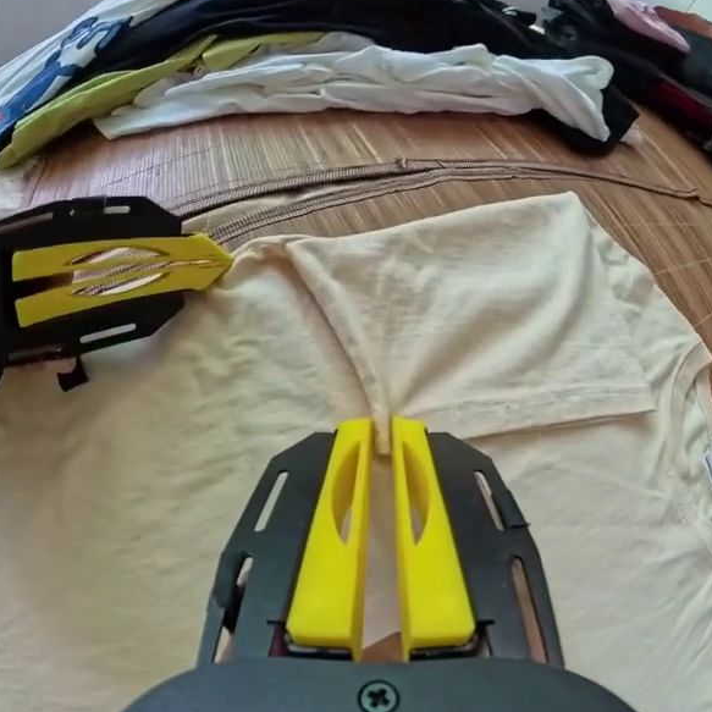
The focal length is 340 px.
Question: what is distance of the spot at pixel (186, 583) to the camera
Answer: I'd estimate 15.1 centimetres.

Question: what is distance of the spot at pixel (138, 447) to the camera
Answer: I'd estimate 18.2 centimetres.

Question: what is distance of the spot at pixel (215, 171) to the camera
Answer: I'd estimate 29.5 centimetres.

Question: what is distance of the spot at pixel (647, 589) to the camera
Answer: I'd estimate 16.2 centimetres.

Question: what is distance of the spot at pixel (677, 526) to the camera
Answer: I'd estimate 18.5 centimetres.

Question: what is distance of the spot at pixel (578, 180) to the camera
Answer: I'd estimate 35.4 centimetres.

